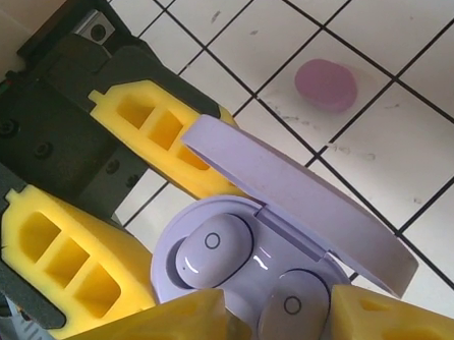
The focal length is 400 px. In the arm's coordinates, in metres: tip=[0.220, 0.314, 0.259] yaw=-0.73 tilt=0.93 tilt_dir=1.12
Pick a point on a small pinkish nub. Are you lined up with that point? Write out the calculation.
Small pinkish nub: at (327, 85)
Going straight down, the gripper lands at: (278, 308)
Gap right in the picture ≈ -0.027 m, ignoring height (the point only appears right of the landing spot because of the viewpoint)
Gap up in the picture ≈ 0.203 m
Picture right, in the arm's axes = (cos(yaw), sin(yaw)) = (cos(-0.73), sin(-0.73)) = (0.745, -0.667)
Picture up, in the arm's axes = (-sin(yaw), cos(yaw)) = (0.667, 0.745)
Move = gap right · picture right + gap up · picture up = -0.027 · (0.745, -0.667) + 0.203 · (0.667, 0.745) = (0.115, 0.169) m
Goal = tip + move = (0.220, 0.314) + (0.115, 0.169) = (0.335, 0.483) m
Length of the move = √(0.115² + 0.169²) = 0.204 m
Lined up (within 0.02 m)? 0.204 ≥ 0.02, so no
